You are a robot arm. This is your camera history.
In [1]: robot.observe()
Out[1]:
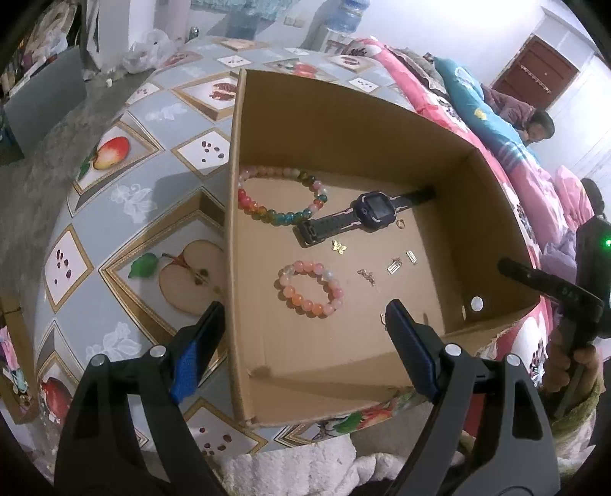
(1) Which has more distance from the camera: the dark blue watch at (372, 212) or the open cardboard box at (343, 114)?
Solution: The dark blue watch.
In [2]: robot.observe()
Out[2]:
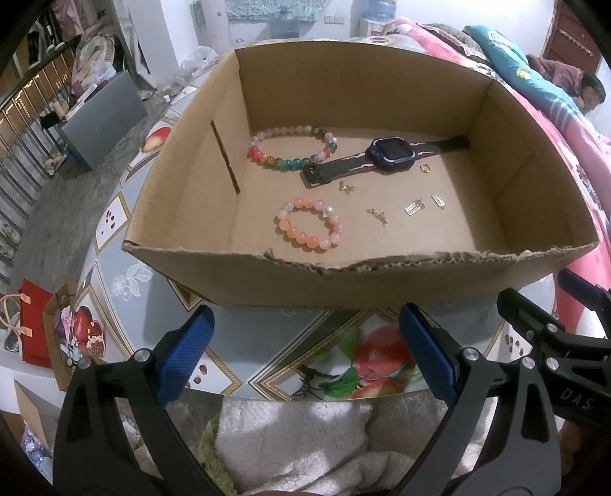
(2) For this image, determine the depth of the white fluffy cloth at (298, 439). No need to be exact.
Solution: About 6 in.
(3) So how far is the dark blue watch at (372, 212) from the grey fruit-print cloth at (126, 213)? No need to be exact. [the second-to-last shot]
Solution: About 10 in.
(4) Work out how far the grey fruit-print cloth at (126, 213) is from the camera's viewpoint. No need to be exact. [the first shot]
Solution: About 7 in.
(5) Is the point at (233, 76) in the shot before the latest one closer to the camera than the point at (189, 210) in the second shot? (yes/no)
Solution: No.
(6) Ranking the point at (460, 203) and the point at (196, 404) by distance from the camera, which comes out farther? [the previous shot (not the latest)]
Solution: The point at (460, 203).
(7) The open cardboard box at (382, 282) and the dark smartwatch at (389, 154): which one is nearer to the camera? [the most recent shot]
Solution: The open cardboard box.
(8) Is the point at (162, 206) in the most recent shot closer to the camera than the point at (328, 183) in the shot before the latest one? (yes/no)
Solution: Yes.
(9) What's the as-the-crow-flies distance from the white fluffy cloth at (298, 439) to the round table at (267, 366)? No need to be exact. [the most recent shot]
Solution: About 3 in.
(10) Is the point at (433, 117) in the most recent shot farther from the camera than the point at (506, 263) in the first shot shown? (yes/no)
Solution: Yes.
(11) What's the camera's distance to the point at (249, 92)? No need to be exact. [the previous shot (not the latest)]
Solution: About 6 in.
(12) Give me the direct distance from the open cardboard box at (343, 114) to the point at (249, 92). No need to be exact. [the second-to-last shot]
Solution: About 4 in.
